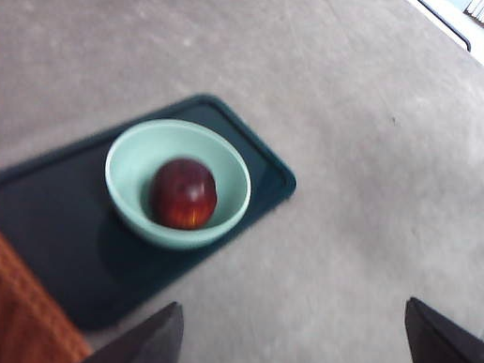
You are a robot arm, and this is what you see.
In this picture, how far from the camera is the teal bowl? It's 392 millimeters away.
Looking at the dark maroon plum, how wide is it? 55 millimeters or so.
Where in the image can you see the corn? I can't find the corn in this picture.
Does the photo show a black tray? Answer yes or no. yes
